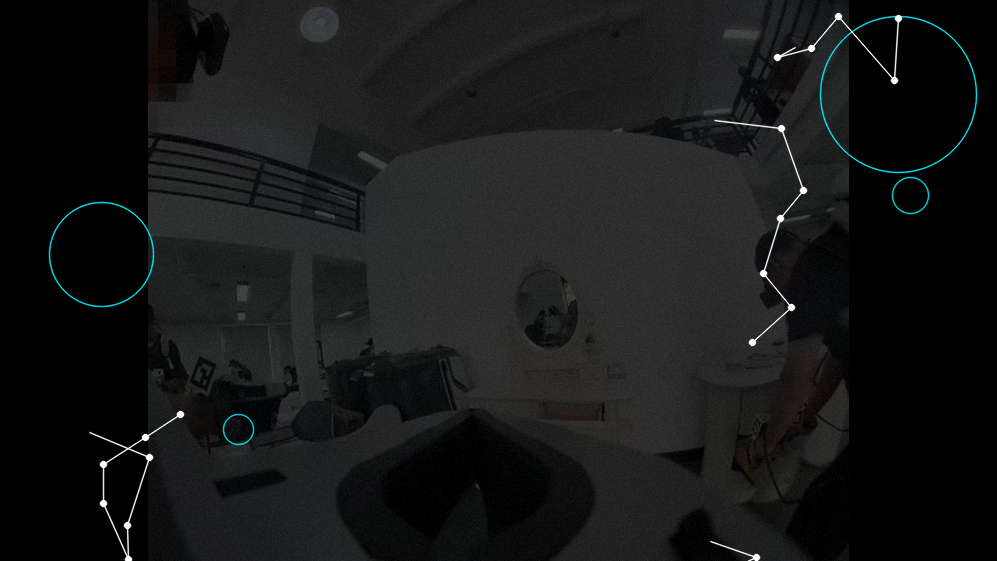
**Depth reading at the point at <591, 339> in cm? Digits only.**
125

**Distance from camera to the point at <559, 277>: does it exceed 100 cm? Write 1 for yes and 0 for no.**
1

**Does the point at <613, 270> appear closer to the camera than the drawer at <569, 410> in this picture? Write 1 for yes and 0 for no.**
0

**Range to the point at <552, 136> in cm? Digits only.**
168

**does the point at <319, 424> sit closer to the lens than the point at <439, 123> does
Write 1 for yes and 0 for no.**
1

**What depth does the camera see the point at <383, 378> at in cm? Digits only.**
111

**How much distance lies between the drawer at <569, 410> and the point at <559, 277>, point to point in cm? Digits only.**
88

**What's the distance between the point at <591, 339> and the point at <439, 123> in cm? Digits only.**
584

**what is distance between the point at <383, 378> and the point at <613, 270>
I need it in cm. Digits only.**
164

